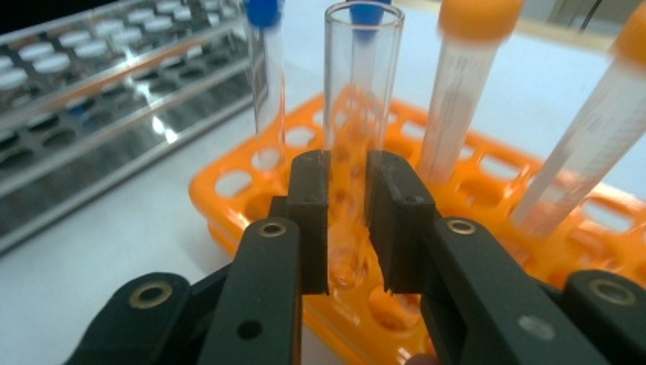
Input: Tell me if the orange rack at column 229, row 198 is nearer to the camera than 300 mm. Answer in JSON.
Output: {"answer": true}
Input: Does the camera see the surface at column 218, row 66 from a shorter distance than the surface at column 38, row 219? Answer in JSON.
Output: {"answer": false}
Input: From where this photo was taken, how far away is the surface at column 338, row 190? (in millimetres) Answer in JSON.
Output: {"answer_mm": 79}
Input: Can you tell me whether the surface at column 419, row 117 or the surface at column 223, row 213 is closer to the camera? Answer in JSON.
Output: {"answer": "surface at column 223, row 213"}
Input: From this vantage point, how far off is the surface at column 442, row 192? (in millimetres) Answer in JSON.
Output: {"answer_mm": 147}
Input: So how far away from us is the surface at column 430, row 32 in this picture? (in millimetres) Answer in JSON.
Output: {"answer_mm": 366}
